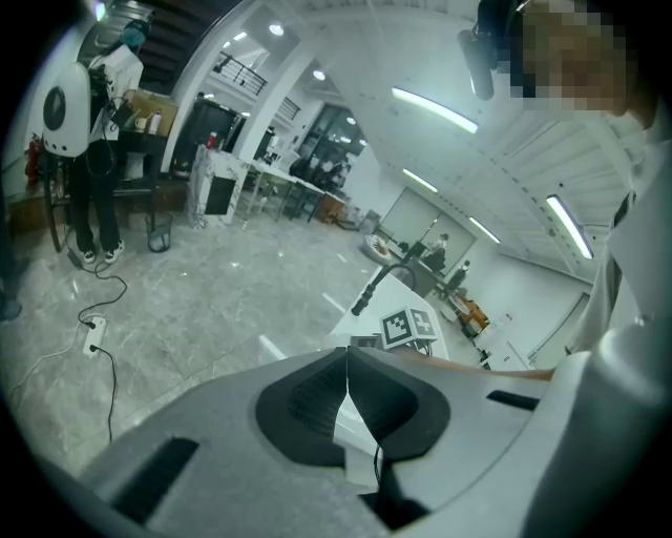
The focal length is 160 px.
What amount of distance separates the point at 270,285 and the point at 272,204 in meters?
1.757

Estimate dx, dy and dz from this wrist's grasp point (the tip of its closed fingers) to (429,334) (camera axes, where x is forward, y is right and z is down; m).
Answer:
(0.144, 0.151, 0.062)

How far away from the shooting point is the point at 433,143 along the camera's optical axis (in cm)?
242.7

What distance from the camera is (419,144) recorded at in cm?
277.9

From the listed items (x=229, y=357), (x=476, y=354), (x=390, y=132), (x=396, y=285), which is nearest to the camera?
(x=229, y=357)

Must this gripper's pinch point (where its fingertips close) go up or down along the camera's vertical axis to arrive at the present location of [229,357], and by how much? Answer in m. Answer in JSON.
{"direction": "down", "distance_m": 0.439}

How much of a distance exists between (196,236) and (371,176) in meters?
5.236

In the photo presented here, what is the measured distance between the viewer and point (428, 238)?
483.9cm

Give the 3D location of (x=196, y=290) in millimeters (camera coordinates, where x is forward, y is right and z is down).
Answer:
(895, -1019, 141)

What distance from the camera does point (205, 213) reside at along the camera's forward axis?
4.378 ft

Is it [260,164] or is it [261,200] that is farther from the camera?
[261,200]

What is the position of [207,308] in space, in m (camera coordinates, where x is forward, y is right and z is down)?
(0.859, -0.886, 0.251)

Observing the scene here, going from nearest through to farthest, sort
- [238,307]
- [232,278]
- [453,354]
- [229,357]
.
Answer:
[229,357] → [238,307] → [232,278] → [453,354]

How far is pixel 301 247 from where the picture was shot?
7.578 feet

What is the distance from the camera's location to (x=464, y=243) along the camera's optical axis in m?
4.411

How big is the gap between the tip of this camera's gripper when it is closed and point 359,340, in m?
0.263

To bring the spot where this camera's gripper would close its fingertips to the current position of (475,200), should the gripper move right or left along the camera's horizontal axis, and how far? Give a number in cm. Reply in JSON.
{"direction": "right", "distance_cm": 345.8}

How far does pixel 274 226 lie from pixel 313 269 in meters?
1.080

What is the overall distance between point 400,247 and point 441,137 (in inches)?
139.90

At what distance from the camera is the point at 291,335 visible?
1084 mm

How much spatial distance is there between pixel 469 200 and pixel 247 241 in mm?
5124

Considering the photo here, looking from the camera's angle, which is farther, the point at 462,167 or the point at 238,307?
the point at 462,167

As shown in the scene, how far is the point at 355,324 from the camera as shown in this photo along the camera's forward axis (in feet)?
2.253

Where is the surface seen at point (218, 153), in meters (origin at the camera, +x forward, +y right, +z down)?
(1.081, -1.154, -1.102)

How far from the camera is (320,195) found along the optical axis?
10.577ft

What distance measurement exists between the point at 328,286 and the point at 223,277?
1.103m

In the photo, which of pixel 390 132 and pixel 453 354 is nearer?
pixel 453 354
